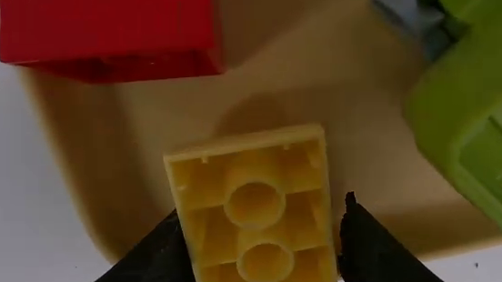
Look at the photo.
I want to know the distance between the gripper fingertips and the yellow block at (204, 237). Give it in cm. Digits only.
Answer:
2.1
